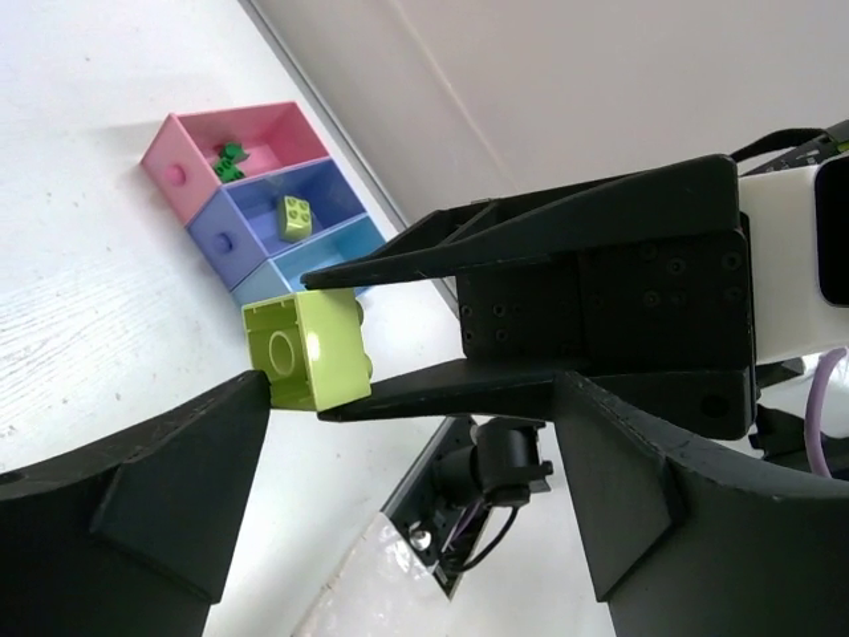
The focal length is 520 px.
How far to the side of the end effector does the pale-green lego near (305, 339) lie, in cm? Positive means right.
-2.6

